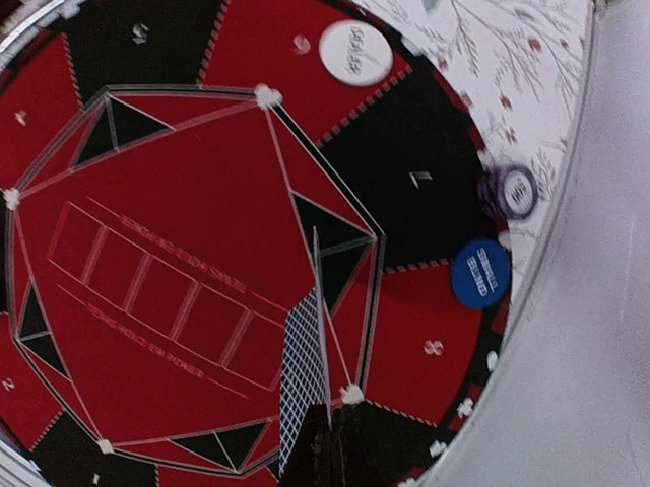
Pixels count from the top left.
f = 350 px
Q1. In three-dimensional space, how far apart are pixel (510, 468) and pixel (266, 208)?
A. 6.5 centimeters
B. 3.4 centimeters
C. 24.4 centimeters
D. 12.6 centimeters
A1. C

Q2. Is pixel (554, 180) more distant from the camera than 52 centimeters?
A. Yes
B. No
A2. B

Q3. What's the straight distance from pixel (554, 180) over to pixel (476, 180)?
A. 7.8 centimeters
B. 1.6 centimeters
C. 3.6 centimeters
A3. A

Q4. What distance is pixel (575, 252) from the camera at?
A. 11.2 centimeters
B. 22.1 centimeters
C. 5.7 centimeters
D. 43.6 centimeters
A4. B

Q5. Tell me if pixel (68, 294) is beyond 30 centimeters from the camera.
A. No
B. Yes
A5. A

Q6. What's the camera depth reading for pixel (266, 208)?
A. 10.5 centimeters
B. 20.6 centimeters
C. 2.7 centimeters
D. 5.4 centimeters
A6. B

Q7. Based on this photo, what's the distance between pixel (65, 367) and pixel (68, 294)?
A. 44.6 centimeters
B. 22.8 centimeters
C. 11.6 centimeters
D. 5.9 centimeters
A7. D

